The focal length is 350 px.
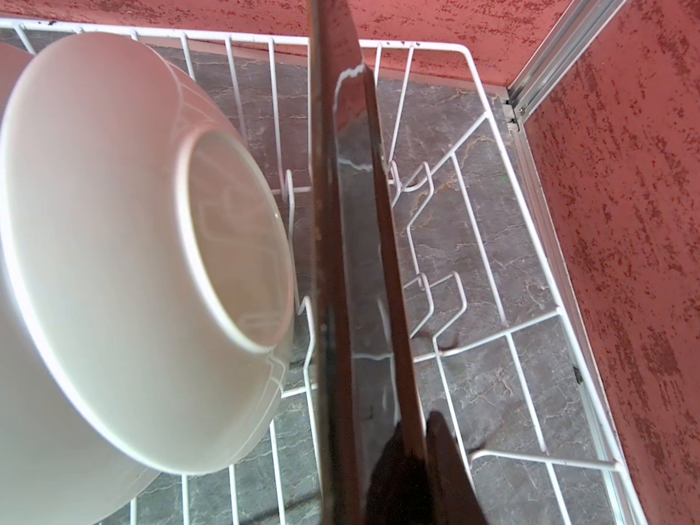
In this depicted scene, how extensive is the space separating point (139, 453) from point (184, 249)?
0.06 meters

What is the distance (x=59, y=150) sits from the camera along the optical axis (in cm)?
11.5

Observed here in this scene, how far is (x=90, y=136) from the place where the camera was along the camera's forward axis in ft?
0.40

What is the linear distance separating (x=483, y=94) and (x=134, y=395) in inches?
10.21

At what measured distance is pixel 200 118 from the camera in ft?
0.57

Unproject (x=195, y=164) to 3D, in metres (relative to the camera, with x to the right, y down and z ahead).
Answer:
(-0.065, -0.040, 0.158)

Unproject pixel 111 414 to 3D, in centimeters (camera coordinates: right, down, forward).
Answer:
(-7.0, 4.2, 11.9)

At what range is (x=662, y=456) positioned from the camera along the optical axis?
0.31 meters

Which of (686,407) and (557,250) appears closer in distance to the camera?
(686,407)

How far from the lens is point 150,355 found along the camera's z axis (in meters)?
0.13

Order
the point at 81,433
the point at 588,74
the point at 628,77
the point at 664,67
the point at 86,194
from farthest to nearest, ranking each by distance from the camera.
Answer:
the point at 588,74 > the point at 628,77 > the point at 664,67 > the point at 81,433 > the point at 86,194

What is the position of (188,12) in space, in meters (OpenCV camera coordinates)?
(-0.155, -0.230, 0.350)

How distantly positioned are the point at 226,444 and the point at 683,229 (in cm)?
37.7

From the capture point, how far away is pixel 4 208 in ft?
0.34

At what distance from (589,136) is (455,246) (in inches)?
8.40

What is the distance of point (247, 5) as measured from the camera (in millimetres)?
343

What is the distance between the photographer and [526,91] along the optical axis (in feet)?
1.40

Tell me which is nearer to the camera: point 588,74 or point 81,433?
point 81,433

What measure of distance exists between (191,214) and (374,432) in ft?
0.38

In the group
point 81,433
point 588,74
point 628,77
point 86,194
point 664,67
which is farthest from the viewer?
point 588,74

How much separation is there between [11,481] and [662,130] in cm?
46.1

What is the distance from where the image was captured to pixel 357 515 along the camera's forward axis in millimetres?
61

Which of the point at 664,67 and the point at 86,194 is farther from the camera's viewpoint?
the point at 664,67
